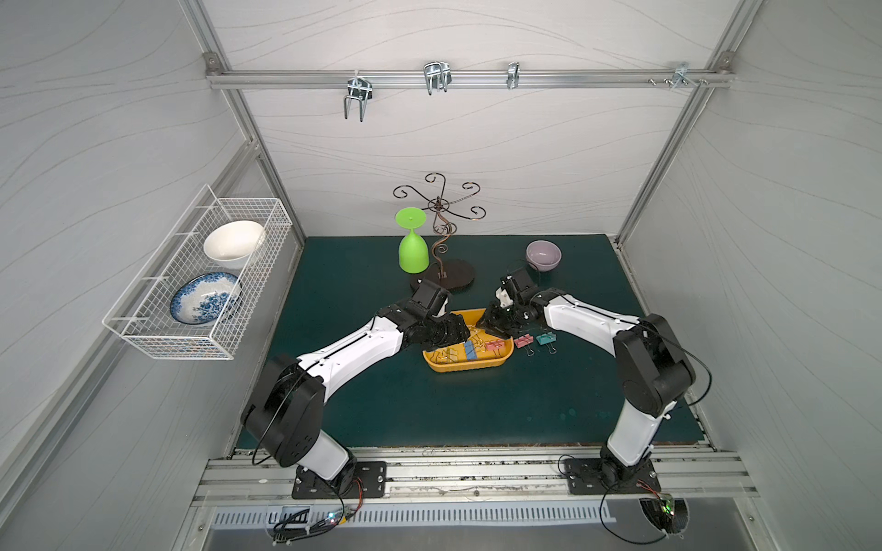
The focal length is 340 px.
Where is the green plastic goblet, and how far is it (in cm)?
(414, 255), 88.5 cm
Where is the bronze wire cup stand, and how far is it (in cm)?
(443, 226), 94.8 cm
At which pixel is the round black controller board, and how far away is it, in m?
(670, 514), 0.723 m
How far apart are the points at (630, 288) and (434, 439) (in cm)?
78.6
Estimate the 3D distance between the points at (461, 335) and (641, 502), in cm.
52.3
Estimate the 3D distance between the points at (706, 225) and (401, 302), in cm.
81.4
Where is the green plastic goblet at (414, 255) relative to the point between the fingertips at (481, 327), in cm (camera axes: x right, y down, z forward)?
-18.1, -19.5, -4.6
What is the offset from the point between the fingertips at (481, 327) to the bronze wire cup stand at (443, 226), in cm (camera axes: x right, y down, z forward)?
-10.3, -28.2, 1.6
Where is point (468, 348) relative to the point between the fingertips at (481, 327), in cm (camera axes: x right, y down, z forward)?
-3.4, 6.2, 1.3
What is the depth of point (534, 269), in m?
1.125
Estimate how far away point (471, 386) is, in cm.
90.8
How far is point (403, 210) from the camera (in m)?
0.830
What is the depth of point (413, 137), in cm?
96.6
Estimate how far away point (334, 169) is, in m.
1.043
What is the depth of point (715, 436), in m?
0.859
